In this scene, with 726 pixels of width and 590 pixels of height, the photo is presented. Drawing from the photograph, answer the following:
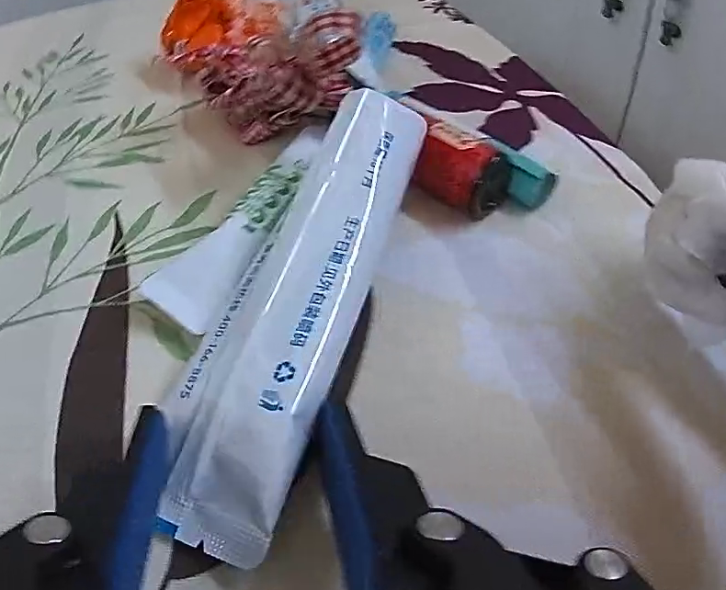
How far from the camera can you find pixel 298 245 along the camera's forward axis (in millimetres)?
135

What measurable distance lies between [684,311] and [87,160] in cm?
21.7

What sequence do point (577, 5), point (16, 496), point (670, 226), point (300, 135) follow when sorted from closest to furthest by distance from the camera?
point (16, 496), point (670, 226), point (300, 135), point (577, 5)

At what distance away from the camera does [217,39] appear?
228mm

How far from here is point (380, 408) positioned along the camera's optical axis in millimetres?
135

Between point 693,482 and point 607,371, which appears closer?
point 693,482

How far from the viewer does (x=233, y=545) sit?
0.340 ft

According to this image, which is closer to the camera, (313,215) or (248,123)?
(313,215)

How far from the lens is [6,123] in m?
0.22

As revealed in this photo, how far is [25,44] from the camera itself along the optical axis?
0.976ft

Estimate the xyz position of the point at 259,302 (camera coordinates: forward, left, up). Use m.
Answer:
(0.128, 0.024, -0.002)

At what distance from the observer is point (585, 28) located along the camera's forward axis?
567mm

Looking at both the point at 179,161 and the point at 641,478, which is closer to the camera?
the point at 641,478

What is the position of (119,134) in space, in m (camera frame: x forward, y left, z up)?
(0.214, 0.100, 0.068)

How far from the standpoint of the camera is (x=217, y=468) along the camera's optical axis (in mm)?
108

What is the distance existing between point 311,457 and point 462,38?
26.0 centimetres

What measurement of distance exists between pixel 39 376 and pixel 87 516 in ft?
0.23

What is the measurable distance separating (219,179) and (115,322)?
2.76 inches

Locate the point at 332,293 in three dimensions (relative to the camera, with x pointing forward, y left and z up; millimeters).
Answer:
(132, 7, 0)

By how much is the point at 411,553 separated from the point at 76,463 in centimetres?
8.4

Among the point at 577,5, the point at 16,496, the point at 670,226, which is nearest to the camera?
the point at 16,496

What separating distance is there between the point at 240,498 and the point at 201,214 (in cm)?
10.5

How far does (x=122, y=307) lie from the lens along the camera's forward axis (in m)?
0.15
